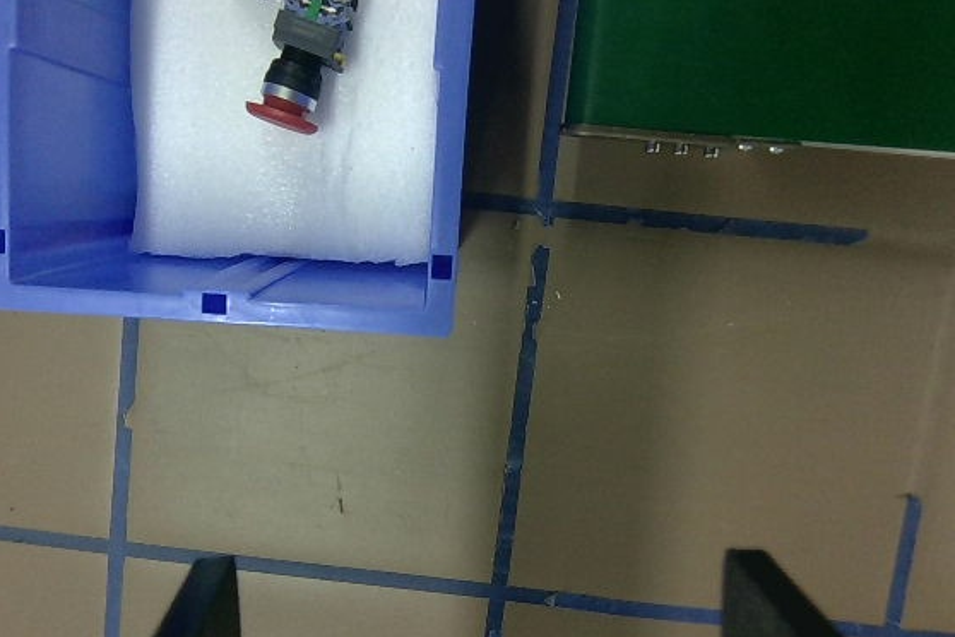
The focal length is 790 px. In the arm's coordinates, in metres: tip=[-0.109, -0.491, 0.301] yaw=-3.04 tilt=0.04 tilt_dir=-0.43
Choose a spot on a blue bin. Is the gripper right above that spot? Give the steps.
Blue bin: at (59, 117)
Where the gripper would land: (457, 336)
Error right in the picture ~ -0.182 m
Error up in the picture ~ 0.121 m
Picture right, in the arm's axes = (cos(yaw), sin(yaw)) = (cos(-3.04), sin(-3.04)) = (-0.995, -0.101)
Picture up, in the arm's axes = (-sin(yaw), cos(yaw)) = (0.101, -0.995)
Move = error right * picture right + error up * picture up = -0.182 * (-0.995, -0.101) + 0.121 * (0.101, -0.995) = (0.193, -0.102) m
Target = tip + move = (-0.109, -0.491) + (0.193, -0.102) = (0.084, -0.593) m
Distance to move = sqrt(0.193**2 + (-0.102)**2) = 0.218 m
Lined up (within 0.02 m)? 0.218 >= 0.02, so no
